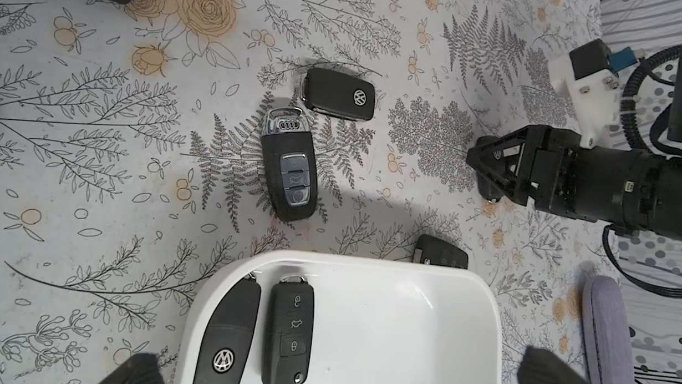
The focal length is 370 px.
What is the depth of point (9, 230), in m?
0.20
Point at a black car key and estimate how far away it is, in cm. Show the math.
Pixel: (289, 331)
Edge pixels: (266, 332), (312, 336)
Apparent size = √((312 − 266)² + (336 − 332)²) = 46 px
Real size ≈ 3.3 cm
Distance = focal length × real size / apparent size = 370 × 3.3 / 46 = 26.5 cm
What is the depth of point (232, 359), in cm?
23.5
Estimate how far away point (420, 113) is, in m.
0.38
